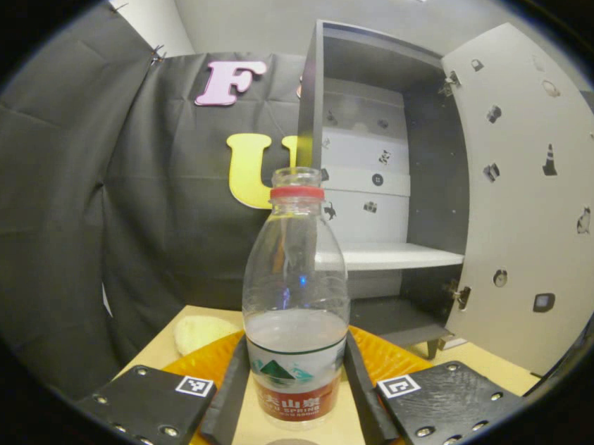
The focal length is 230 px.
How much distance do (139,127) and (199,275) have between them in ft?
2.41

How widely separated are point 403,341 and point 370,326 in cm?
10.6

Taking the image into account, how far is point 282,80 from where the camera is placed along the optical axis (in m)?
0.91

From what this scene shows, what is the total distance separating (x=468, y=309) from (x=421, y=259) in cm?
19.9

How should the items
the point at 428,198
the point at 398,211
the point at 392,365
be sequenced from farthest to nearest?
the point at 398,211
the point at 428,198
the point at 392,365

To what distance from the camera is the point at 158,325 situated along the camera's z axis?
734mm

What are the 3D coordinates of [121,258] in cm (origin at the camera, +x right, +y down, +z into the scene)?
(-69.8, 16.7, 69.1)

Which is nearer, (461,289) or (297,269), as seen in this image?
(297,269)

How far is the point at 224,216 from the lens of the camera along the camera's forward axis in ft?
2.56

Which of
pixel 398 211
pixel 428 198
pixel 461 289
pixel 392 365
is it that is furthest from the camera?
pixel 398 211

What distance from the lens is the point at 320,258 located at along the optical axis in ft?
0.36

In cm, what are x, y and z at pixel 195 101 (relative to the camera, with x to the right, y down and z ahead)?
(-45.1, -61.1, 79.4)

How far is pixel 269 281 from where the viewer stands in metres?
0.11

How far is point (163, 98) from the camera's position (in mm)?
738

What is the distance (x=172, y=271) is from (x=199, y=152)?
53.0 centimetres

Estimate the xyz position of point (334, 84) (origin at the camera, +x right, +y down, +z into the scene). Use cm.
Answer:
(14.0, -58.5, 69.2)

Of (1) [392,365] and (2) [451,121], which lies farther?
(2) [451,121]

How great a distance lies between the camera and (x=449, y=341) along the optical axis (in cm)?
49.1

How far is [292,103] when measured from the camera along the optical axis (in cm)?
89.5

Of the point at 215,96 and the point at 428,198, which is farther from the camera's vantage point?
the point at 215,96

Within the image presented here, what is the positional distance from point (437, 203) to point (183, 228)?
2.805 ft

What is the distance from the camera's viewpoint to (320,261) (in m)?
0.11

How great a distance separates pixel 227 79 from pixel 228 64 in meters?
0.14
